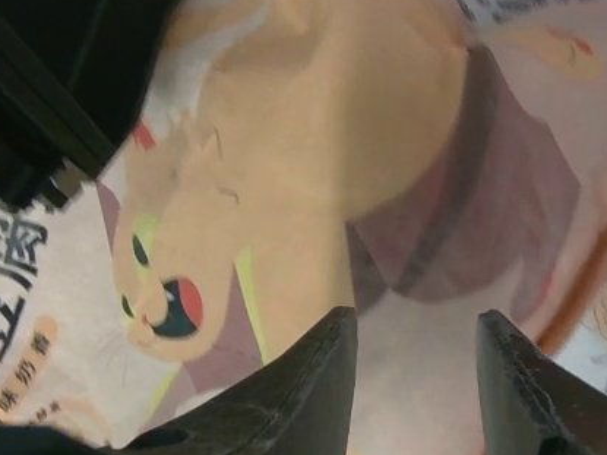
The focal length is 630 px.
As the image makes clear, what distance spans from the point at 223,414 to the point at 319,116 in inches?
3.36

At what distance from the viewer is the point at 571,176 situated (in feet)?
0.469

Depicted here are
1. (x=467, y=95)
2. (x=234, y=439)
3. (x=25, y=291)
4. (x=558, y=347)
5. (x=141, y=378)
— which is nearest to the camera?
(x=234, y=439)

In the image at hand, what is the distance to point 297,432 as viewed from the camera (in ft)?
0.270

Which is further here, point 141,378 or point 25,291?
point 25,291

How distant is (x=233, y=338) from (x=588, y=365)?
119 millimetres

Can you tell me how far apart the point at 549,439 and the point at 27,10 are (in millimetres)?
146

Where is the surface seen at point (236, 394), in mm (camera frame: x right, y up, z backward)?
(-9, -24, -95)

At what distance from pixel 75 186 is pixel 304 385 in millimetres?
91

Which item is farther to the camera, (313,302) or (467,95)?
(313,302)

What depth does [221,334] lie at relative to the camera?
0.631ft

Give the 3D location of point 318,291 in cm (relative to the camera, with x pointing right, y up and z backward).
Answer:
(0.4, -1.7, -16.6)

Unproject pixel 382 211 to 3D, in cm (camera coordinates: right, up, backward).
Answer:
(2.0, 0.4, -15.4)

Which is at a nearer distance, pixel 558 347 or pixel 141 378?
pixel 558 347

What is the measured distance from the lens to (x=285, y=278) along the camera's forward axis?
17.1 cm

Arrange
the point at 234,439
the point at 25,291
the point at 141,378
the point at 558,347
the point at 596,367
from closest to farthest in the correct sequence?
the point at 234,439 → the point at 558,347 → the point at 596,367 → the point at 141,378 → the point at 25,291

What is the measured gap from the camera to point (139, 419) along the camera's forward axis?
0.232m

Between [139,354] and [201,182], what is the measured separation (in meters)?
0.078

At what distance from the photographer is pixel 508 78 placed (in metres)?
0.142

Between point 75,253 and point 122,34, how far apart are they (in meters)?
0.095

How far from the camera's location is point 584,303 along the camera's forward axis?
6.29 inches

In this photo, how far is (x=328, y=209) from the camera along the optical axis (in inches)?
6.20

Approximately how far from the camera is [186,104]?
6.99 inches
